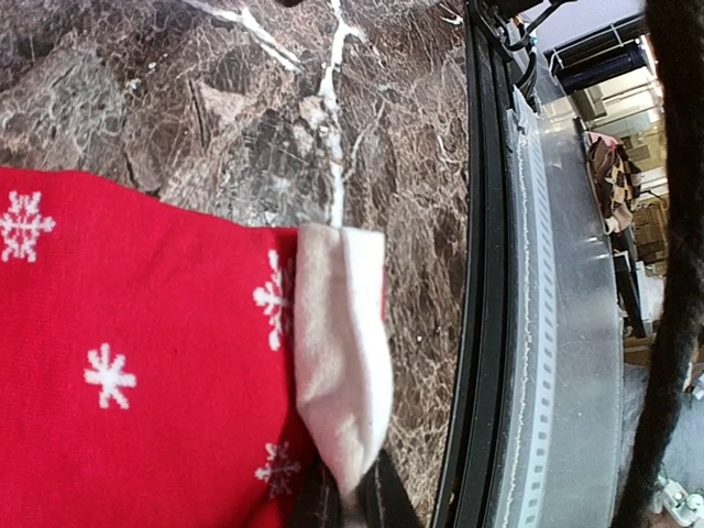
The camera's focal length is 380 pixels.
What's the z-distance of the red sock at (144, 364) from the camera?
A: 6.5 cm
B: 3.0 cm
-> A
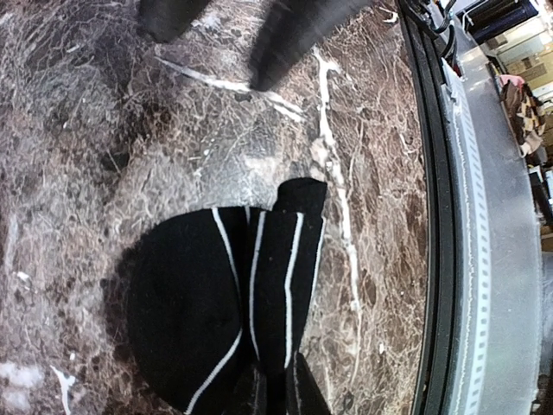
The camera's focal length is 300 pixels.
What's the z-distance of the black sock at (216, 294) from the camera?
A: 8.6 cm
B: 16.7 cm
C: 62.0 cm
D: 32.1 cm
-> A
